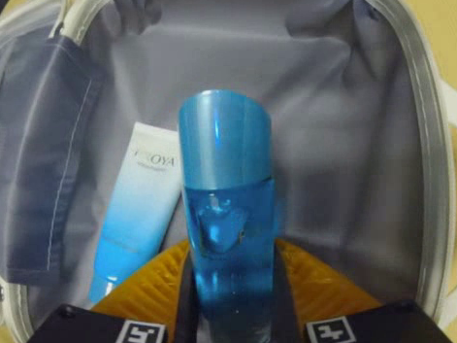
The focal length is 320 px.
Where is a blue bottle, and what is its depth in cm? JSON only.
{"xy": [228, 222], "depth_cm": 10.9}
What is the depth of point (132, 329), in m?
0.070
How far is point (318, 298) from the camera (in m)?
0.089
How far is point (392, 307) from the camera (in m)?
0.072
